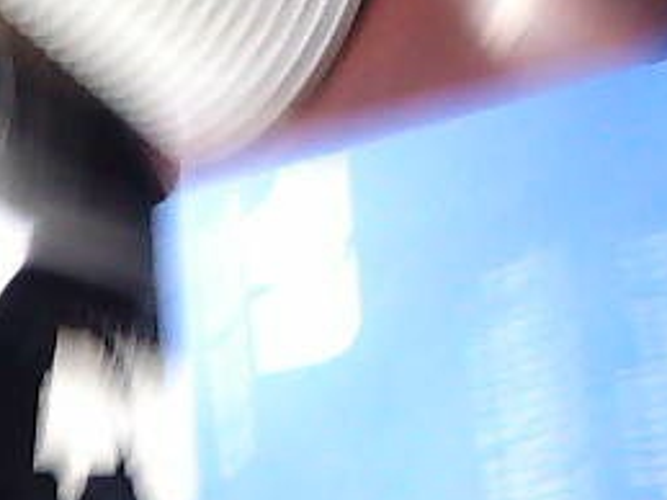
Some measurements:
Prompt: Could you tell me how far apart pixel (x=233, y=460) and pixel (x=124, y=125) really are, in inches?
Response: 14.2 in

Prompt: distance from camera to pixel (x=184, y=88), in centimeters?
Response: 59.3 cm

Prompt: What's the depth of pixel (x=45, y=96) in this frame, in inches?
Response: 24.9 in

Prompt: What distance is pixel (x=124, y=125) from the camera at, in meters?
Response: 0.658 m

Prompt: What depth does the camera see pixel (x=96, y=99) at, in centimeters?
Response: 65.5 cm

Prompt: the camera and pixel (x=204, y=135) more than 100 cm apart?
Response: No

